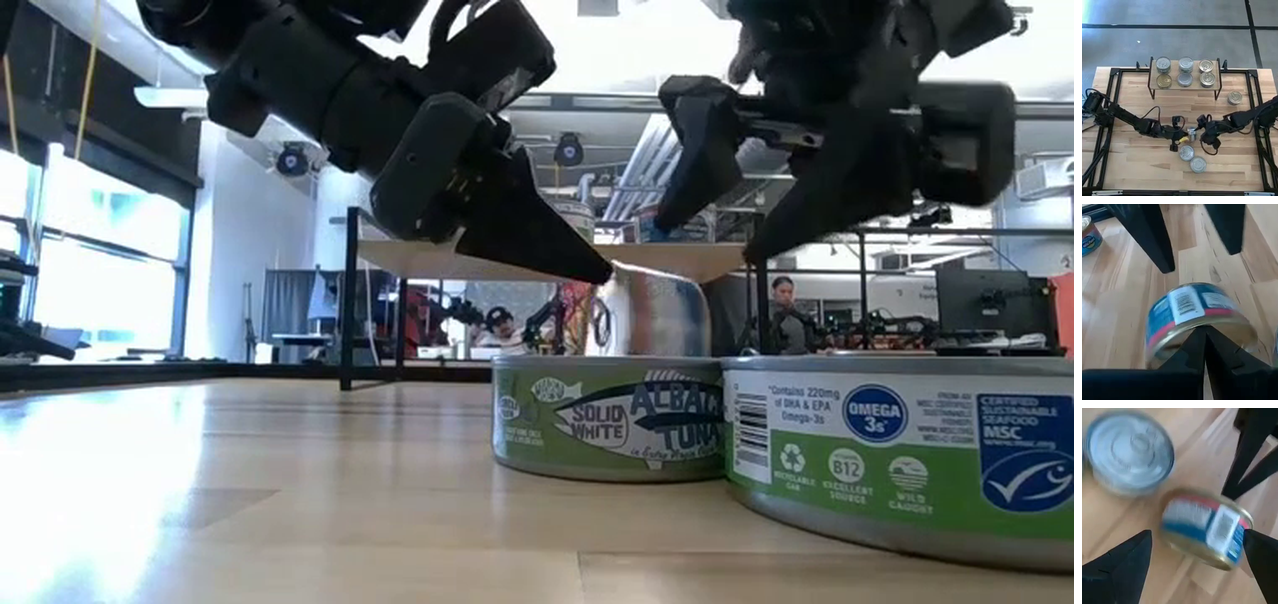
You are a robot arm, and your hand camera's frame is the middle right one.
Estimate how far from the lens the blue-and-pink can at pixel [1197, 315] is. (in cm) 10.8
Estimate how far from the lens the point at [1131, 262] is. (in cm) 31.1
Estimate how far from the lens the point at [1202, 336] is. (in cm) 8.7
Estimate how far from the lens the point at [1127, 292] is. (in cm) 26.6
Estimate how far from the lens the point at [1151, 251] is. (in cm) 10.0
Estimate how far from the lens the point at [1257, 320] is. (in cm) 18.2
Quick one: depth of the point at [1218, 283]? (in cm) 22.7
